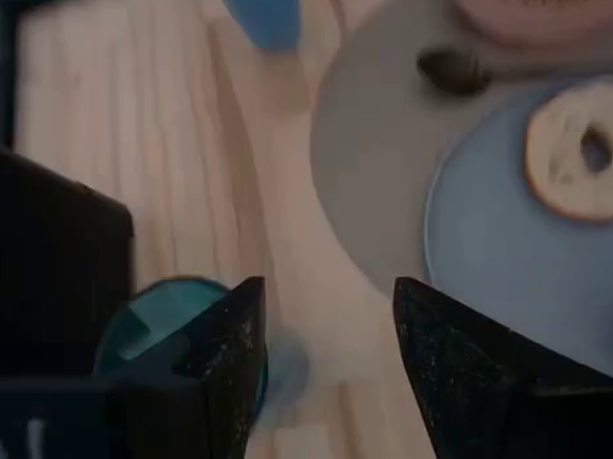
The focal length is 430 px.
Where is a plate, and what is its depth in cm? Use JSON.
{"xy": [556, 275], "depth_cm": 31.1}
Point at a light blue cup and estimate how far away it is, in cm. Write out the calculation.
Position in the image: (264, 8)
Edges: (233, 17), (299, 17)
Apparent size = 299 - 233 = 66 px
Actual size: about 5.9 cm
Depth = focal length * actual size / apparent size = 430 * 5.9 / 66 = 38.4 cm
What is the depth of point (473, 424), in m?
0.07
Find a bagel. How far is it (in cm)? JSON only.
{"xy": [604, 114], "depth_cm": 31.9}
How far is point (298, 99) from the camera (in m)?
0.41
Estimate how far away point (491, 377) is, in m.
0.06
